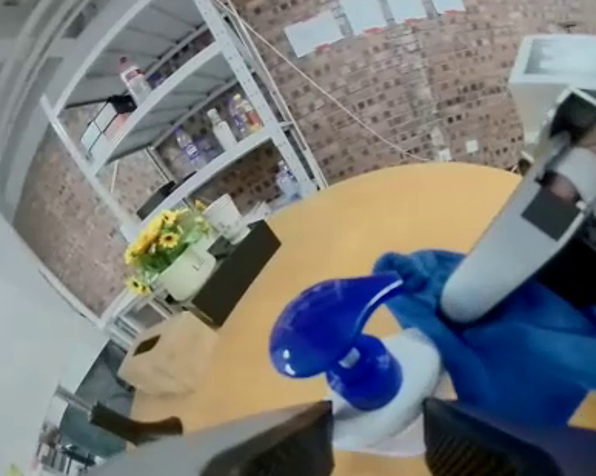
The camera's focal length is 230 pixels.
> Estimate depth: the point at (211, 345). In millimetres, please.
around 407 millimetres
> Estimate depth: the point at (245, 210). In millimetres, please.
around 1826 millimetres
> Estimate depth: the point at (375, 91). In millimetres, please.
around 1332 millimetres
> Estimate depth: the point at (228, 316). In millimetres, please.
around 469 millimetres
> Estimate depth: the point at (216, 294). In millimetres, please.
around 461 millimetres
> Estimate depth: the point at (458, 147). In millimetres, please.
around 1373 millimetres
